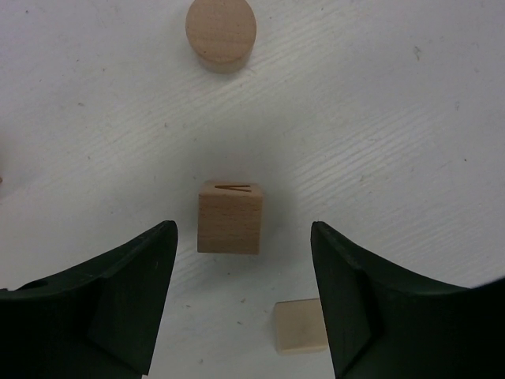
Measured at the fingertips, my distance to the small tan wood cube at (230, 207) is 18 millimetres.
